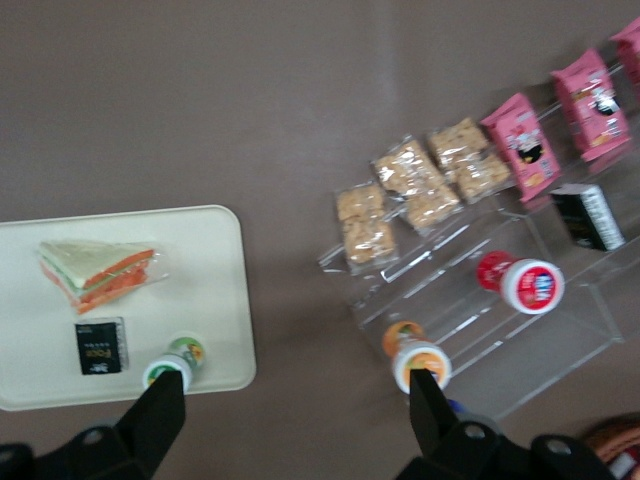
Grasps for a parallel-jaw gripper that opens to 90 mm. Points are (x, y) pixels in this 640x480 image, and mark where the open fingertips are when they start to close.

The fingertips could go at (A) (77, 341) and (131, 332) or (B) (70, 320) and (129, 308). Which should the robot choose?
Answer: A

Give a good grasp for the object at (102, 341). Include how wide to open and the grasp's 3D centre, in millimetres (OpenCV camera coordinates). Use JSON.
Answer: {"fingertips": [[77, 363], [137, 367]], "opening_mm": 83, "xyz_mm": [-305, 176, 539]}

